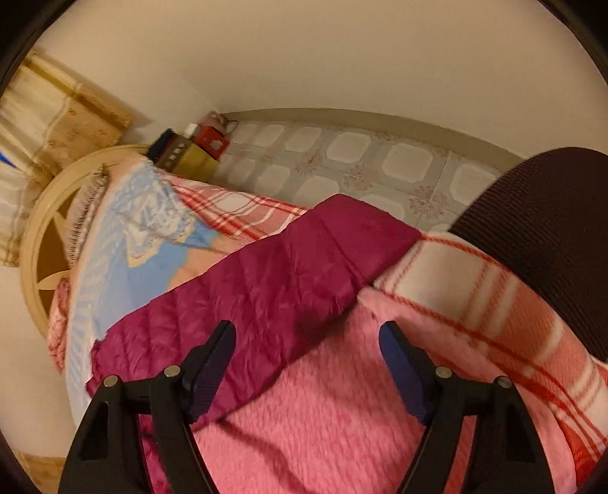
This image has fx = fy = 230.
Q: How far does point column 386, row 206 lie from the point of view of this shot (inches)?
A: 32 inches
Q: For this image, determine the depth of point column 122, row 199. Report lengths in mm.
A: 582 millimetres
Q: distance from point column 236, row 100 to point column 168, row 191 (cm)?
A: 133 centimetres
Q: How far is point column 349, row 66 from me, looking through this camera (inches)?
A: 27 inches
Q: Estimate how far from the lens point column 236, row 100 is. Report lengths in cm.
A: 129 centimetres
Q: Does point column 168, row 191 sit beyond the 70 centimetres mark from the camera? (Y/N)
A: N
